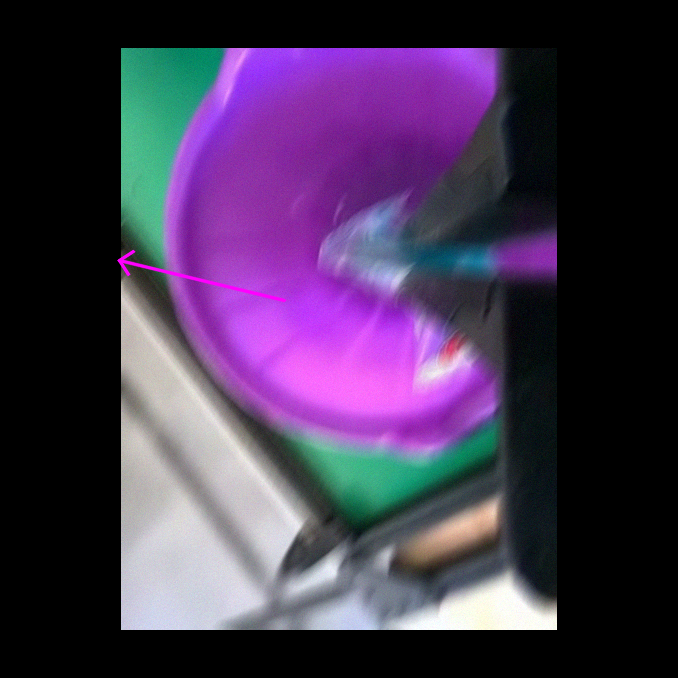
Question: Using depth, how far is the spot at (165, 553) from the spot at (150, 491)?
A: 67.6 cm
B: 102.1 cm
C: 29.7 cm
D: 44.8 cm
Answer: C

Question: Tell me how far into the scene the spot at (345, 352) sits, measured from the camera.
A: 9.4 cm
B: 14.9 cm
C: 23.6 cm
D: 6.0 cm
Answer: C

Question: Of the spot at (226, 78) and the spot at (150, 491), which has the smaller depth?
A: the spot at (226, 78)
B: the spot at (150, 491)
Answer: A

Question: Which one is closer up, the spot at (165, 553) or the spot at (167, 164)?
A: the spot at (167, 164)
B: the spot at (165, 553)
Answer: A

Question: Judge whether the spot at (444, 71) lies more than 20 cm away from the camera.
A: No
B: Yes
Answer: A

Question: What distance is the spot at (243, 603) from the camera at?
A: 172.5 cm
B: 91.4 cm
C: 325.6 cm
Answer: A

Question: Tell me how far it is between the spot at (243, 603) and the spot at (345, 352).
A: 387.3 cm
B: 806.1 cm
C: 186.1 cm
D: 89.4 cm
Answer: C

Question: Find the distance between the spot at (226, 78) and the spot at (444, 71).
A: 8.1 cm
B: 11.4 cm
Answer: A

